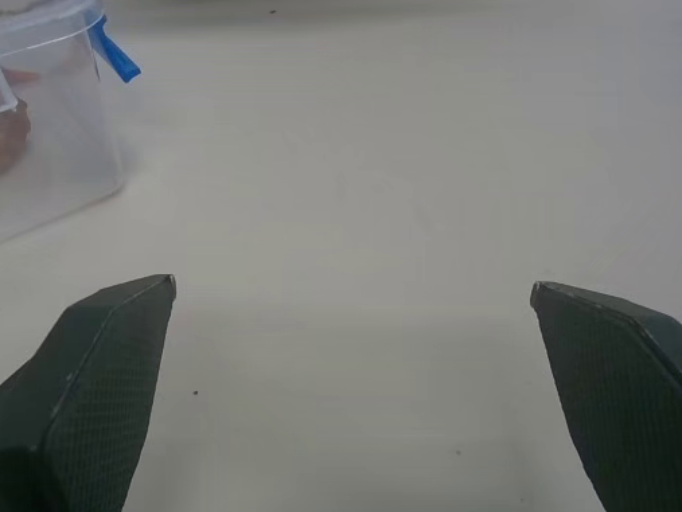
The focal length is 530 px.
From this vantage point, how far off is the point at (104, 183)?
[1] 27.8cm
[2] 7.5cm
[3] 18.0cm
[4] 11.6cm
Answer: 3
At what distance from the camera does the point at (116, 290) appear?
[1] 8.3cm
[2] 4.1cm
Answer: 1
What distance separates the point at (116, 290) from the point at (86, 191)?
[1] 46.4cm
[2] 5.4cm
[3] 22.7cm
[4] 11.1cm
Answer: 4
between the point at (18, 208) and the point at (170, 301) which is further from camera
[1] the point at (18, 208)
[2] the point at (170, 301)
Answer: 1
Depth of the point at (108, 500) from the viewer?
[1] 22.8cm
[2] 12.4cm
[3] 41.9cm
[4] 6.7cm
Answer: 4
